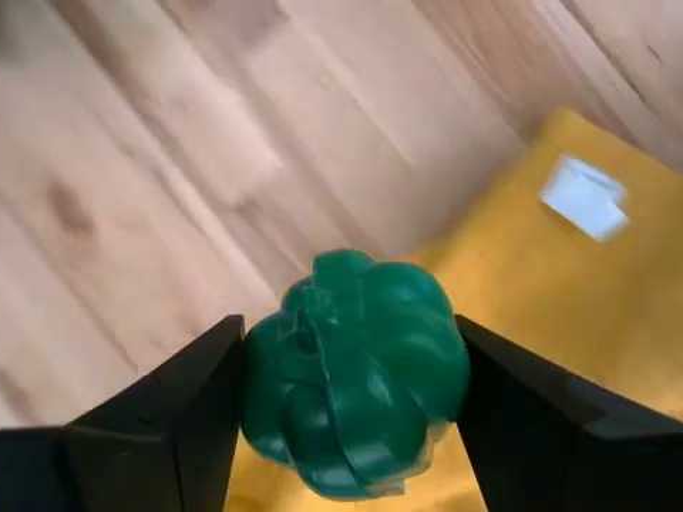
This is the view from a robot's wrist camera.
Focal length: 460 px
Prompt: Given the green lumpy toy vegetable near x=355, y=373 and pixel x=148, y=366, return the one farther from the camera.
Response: Pixel x=148, y=366.

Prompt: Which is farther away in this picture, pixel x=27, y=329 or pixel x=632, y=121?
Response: Pixel x=27, y=329.

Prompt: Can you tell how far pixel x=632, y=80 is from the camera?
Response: Approximately 19.8 centimetres.

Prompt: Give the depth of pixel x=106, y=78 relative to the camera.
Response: Approximately 22.7 centimetres.

